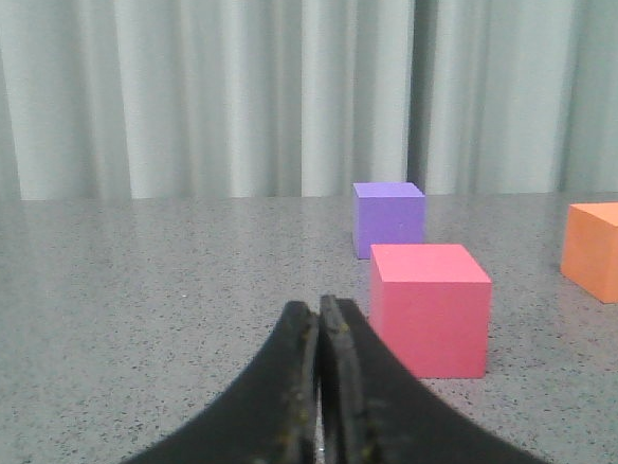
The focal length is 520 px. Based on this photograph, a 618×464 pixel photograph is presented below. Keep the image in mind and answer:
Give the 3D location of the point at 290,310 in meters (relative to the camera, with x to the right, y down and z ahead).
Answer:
(-0.004, 0.017, 0.113)

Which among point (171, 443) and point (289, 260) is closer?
point (171, 443)

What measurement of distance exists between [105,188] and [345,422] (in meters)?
0.724

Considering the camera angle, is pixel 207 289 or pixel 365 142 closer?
pixel 207 289

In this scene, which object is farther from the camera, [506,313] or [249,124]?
[249,124]

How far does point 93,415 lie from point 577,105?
0.712 metres

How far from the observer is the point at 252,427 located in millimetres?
68

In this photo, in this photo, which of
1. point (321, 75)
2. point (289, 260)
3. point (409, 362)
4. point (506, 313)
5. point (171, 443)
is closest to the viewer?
point (171, 443)

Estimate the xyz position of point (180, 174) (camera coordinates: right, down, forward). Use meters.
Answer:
(-0.181, -0.081, 0.731)

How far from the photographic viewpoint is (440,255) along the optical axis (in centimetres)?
32.1

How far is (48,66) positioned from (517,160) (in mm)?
639

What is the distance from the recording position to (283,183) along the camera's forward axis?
29.34 inches

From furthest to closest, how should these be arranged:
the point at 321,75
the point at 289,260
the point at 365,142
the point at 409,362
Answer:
the point at 365,142 > the point at 321,75 > the point at 289,260 > the point at 409,362

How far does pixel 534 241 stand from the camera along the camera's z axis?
53.0cm

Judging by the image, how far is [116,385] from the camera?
11.94 inches

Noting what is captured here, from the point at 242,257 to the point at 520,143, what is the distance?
44.8 centimetres

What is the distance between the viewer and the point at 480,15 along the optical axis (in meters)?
0.676

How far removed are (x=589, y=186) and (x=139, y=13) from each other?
0.661m

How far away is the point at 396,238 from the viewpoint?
1.591 feet

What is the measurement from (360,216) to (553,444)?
0.858 ft

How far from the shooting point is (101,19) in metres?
0.659

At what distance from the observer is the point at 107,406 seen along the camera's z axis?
28.4 centimetres

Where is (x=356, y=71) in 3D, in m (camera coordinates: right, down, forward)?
(0.063, -0.216, 0.692)
